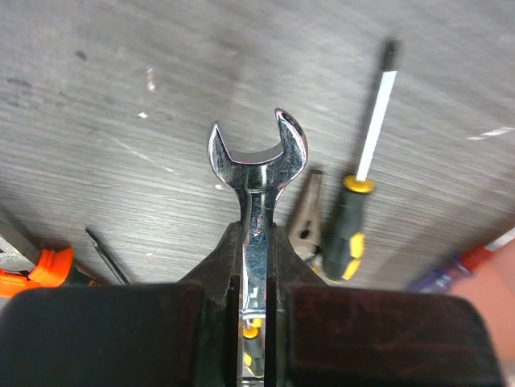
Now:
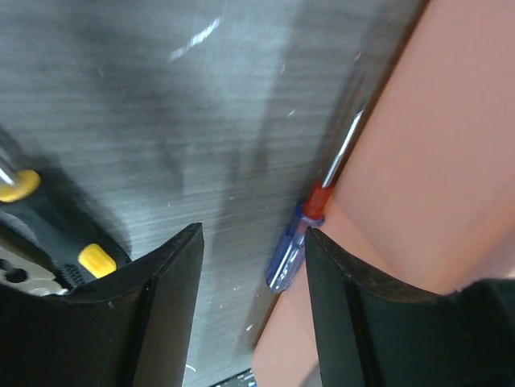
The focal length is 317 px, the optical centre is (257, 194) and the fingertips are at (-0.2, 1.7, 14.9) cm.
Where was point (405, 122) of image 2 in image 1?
out of view
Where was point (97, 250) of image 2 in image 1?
[360, 238]
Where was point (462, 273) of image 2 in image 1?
out of view
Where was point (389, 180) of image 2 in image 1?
out of view
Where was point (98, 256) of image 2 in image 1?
[359, 242]
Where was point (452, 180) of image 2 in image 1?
out of view
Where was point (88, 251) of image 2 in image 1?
[358, 236]
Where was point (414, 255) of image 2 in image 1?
out of view
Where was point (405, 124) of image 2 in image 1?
out of view
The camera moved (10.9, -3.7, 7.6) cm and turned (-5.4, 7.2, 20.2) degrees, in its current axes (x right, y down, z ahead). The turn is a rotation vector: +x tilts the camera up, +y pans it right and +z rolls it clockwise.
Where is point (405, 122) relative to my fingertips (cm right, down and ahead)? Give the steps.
Match in image 1: out of view, so can't triangulate
Depth ≈ 16.1 cm
Right of the camera = (x - centre x) * depth / focal length = (405 - 257) * 16.1 / 317 = 7.5 cm
Down from the camera = (y - centre y) * depth / focal length = (122 - 194) * 16.1 / 317 = -3.7 cm
From the fingertips = (right, down, depth) - fingertips = (7.5, -3.7, 16.1) - (-0.2, 1.7, 14.9) = (7.7, -5.4, 1.2) cm
Between the fingers? no
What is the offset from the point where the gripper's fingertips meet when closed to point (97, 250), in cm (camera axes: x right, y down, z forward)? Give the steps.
Match in image 1: (360, 238)
Lens distortion: small
Without the rotation = (360, 238) rotated by (5.4, -7.2, -20.2) degrees = (321, 178)
Shift in x = 321 - 97 = 224 px
Pixels from centre = 321 - 257 = 64 px
Depth = (focal length * move right - pixels from centre * move ahead) / shift = (317 * 10.9 - 64 * 7.6) / 224 = (3455.3 - 486.4) / 224 = 2968.9 / 224 = 13.3 cm
Right of the camera = (x - centre x) * depth / focal length = (97 - 257) * 13.3 / 317 = -6.7 cm
Down from the camera = (y - centre y) * depth / focal length = (250 - 194) * 13.3 / 317 = 2.3 cm
From the fingertips = (right, down, depth) - fingertips = (-6.7, 2.3, 13.3) - (-0.2, 1.7, 14.9) = (-6.5, 0.6, -1.6) cm
Between the fingers? no
